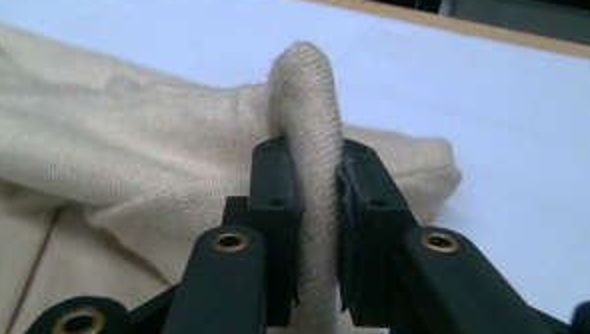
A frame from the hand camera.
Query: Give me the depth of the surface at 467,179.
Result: That's 24.6 centimetres.
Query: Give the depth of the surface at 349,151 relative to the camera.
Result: Maybe 11.1 centimetres.
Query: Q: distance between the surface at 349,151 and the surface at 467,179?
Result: They're about 15.9 centimetres apart.
